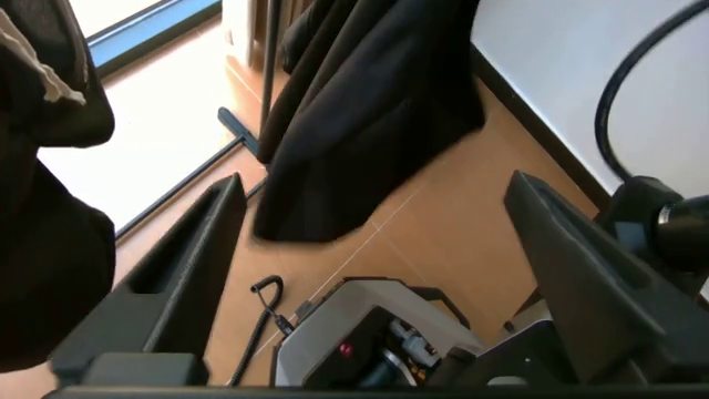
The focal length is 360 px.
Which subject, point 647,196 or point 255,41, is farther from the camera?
point 255,41

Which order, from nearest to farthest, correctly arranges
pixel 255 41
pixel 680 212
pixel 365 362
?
1. pixel 680 212
2. pixel 365 362
3. pixel 255 41

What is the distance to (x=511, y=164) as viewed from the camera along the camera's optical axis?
56.51 inches

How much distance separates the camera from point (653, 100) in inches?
43.09

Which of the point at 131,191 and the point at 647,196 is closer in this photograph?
the point at 647,196

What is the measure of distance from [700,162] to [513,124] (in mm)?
594

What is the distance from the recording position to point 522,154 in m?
1.46

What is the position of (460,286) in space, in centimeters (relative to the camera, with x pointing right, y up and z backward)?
(37.8, -30.0, -124.5)

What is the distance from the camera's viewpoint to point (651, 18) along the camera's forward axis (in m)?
0.99

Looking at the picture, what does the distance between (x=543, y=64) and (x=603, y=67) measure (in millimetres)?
190

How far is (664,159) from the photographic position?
1.17 m

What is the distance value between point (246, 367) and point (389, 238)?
59.0 cm

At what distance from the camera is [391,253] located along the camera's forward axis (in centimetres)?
122.1

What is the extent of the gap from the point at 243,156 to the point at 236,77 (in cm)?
30.2

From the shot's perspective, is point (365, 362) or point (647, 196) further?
point (365, 362)

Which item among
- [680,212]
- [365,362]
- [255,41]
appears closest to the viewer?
[680,212]

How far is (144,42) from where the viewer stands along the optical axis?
45.89 inches

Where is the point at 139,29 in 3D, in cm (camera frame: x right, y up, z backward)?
(-69.3, 55.8, -116.9)

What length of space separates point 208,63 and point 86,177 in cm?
53.1

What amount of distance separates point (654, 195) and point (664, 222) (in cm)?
4.7

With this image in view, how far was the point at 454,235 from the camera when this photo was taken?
4.249 ft

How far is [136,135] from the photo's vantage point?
1.12 metres

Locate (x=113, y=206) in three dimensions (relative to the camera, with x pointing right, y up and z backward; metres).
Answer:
(-0.694, -0.020, -1.046)
